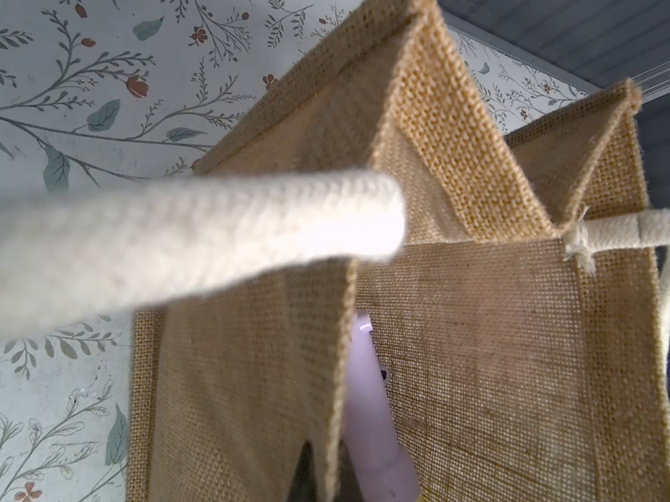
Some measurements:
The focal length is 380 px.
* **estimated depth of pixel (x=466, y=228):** 13.3 centimeters
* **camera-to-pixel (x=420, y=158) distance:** 11.1 centimeters
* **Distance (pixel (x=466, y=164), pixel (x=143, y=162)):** 26.2 centimeters
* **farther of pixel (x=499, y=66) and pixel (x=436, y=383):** Pixel (x=499, y=66)
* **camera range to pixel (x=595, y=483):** 19.6 centimeters
